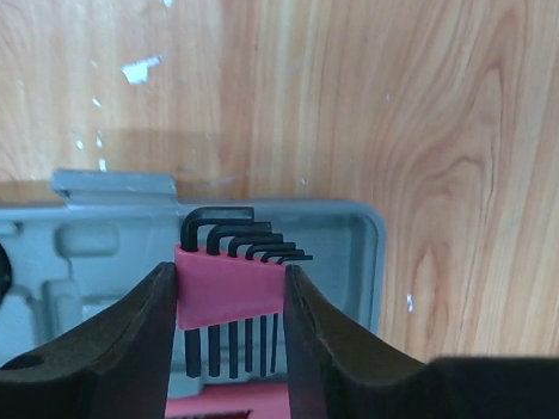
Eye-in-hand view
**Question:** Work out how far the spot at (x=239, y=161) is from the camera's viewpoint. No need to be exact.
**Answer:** The spot at (x=239, y=161) sits about 19 centimetres away.

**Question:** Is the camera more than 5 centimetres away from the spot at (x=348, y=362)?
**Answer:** Yep

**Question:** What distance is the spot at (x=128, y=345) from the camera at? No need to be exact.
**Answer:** Close to 8 centimetres.

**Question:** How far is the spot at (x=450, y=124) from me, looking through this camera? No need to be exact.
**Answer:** Close to 21 centimetres.

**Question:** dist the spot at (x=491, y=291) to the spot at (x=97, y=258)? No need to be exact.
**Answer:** About 18 centimetres apart.

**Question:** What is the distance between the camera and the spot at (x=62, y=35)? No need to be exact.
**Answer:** I'd say 17 centimetres.

